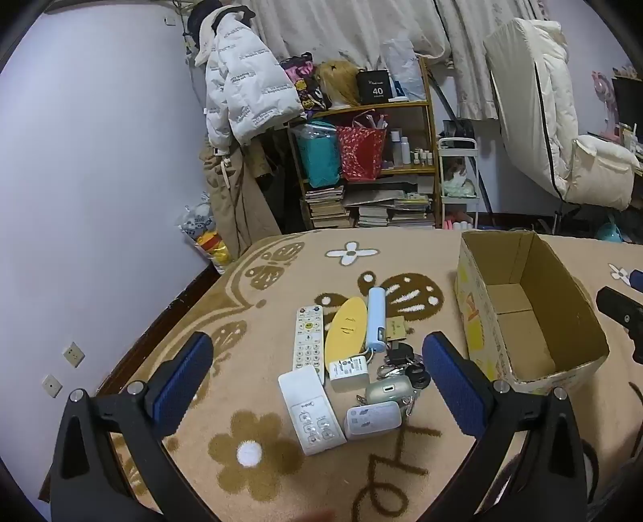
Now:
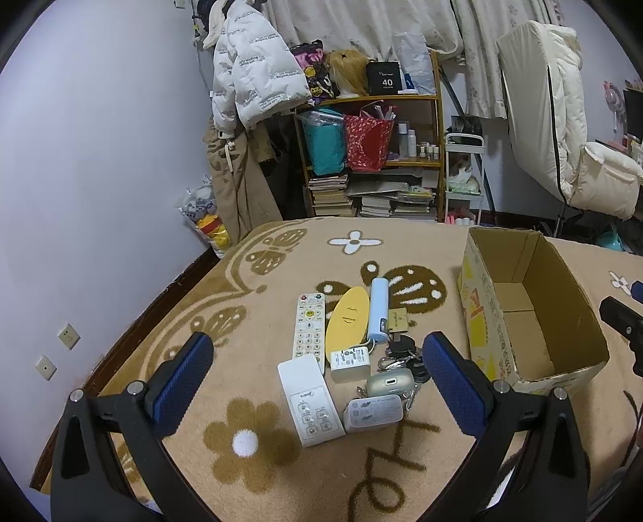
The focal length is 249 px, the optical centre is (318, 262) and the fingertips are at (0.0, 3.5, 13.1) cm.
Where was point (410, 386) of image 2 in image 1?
[408, 393]
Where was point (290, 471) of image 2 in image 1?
[294, 479]
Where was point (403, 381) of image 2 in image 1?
[401, 388]
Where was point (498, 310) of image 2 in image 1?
[492, 313]
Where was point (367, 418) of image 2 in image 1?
[366, 425]
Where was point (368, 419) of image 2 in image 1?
[367, 426]
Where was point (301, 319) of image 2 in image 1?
[300, 331]
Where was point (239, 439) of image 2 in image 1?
[243, 449]
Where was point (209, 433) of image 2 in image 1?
[214, 444]
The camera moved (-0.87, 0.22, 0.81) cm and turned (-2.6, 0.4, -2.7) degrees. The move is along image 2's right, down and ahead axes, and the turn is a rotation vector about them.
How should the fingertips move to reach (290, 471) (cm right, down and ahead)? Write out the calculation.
Same point in image 1: (294, 479)
Lens distortion: too large to triangulate
Depth by eye ≈ 19.4 cm
Right of the camera ≈ -3.0 cm
Down from the camera ≈ 22.3 cm
From the fingertips = (right, down, depth) - fingertips = (-3.0, 22.3, 19.4) - (0.0, 3.5, 13.1) = (-3.0, 18.8, 6.3) cm
Between the fingers? no
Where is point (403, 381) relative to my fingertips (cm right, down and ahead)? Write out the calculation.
Same point in image 1: (401, 388)
Lens distortion: too large to triangulate
Depth by eye ≈ 22.7 cm
Right of the camera ≈ 8.9 cm
Down from the camera ≈ 12.4 cm
From the fingertips = (right, down, depth) - fingertips = (8.9, 12.4, 22.7) - (0.0, 3.5, 13.1) = (8.9, 8.9, 9.6) cm
Between the fingers? no
